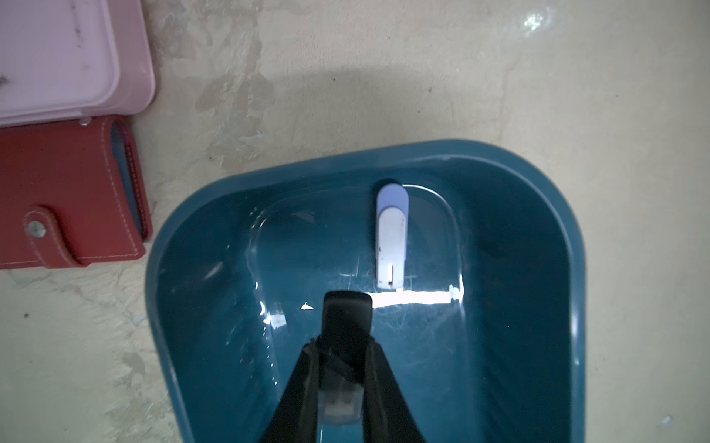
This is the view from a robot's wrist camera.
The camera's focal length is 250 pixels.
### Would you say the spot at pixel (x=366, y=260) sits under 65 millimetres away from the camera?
no

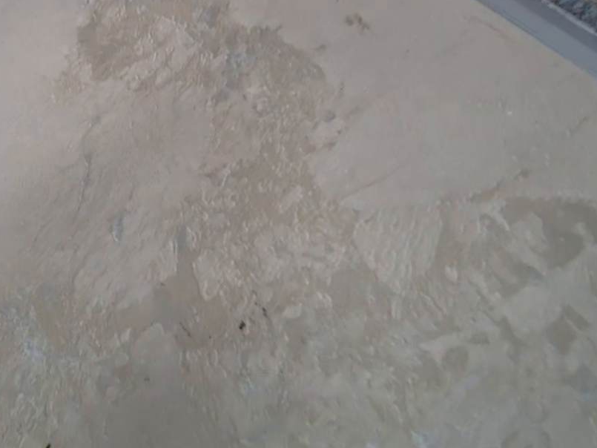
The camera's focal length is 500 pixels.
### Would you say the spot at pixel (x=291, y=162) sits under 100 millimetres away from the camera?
no

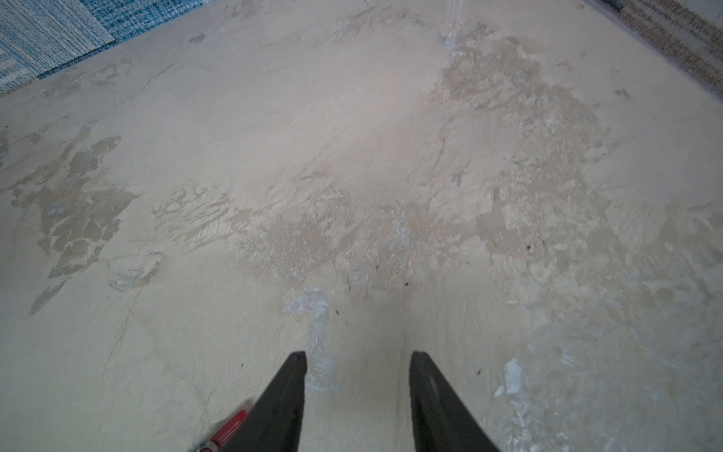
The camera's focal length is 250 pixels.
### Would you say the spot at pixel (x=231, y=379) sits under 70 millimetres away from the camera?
no

